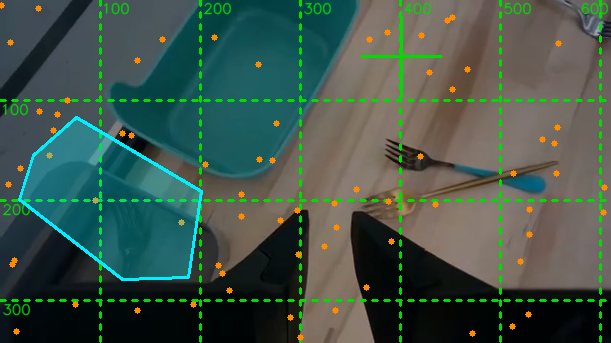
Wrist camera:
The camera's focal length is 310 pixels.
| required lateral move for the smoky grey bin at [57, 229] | left |
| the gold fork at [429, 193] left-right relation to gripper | right |
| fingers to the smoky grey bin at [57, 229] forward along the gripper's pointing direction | 11.6 cm |
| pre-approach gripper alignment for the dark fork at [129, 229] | 17.5 cm to the left; 8.9 cm down |
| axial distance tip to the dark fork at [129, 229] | 15.2 cm |
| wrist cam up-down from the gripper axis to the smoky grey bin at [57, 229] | 6.8 cm down |
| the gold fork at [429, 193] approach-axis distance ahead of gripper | 18.7 cm |
